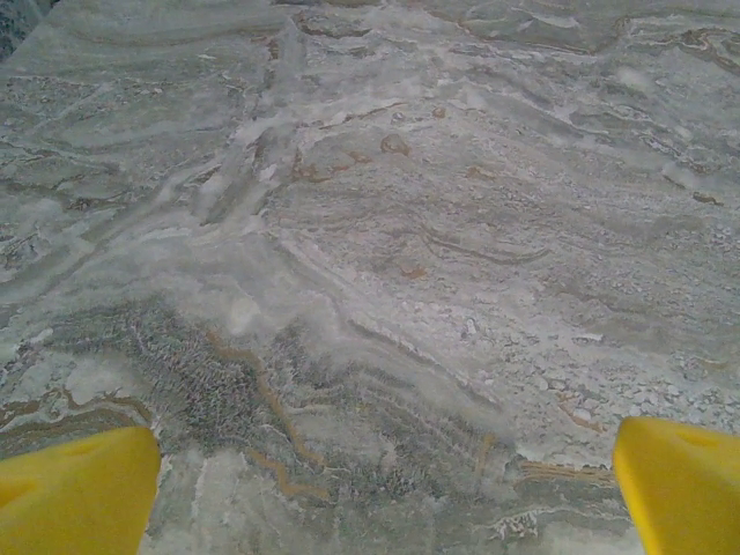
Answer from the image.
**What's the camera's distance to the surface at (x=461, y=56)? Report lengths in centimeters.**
Roughly 26.2 centimeters.

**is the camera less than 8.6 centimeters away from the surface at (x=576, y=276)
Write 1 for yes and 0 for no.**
0

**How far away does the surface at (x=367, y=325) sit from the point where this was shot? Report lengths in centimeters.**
Around 16.4 centimeters.

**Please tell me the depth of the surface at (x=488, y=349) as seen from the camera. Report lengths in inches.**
Roughly 6.2 inches from the viewpoint.

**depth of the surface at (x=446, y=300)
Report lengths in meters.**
0.169 meters.

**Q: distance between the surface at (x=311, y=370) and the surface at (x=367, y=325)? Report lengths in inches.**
Around 1.0 inches.

